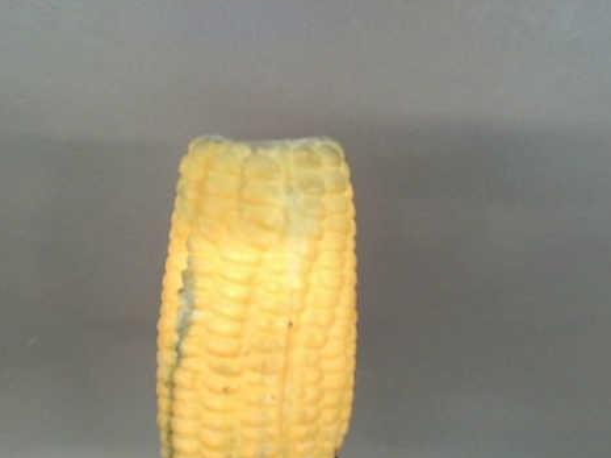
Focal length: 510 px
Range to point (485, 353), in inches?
Roughly 10.5 inches.
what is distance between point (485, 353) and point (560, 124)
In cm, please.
Roughly 12.0 centimetres.
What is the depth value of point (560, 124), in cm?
Roughly 23.3 centimetres.
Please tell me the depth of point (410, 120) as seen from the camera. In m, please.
Roughly 0.226 metres.
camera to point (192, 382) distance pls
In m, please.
Roughly 0.107 metres.
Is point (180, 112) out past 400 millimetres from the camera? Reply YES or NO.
NO.
